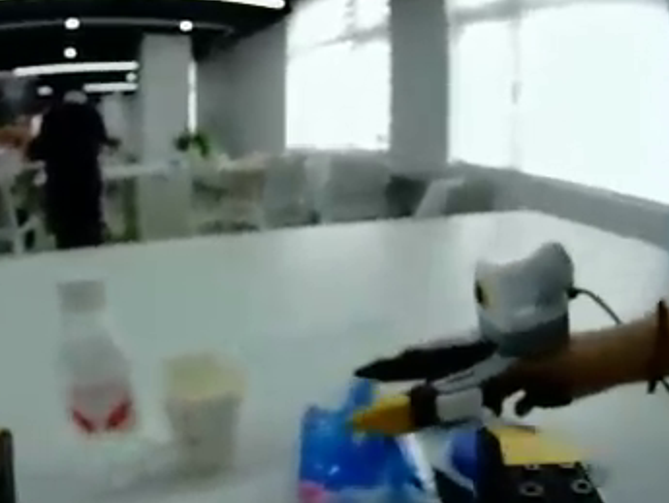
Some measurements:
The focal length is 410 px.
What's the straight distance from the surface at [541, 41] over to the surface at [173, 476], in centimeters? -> 286.3 cm
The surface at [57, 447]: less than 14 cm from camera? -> no
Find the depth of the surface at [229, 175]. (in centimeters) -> 317.7 cm
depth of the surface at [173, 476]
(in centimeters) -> 27.9 cm
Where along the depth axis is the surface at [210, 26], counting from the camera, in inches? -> 190.3 in
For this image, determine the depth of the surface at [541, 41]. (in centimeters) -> 217.5 cm
